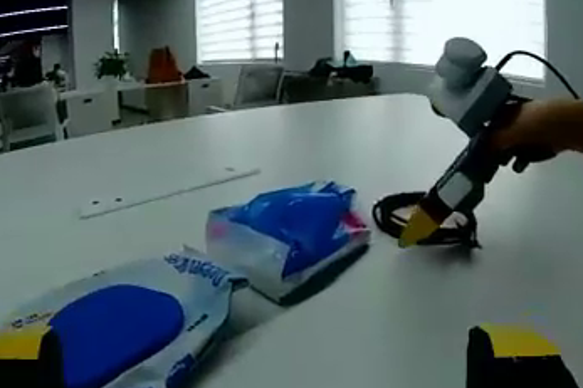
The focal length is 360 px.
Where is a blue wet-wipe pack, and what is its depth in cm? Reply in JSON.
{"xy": [296, 235], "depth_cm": 28.4}
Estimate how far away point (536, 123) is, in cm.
24.1
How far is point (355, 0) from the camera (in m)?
2.800
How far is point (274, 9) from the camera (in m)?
3.525
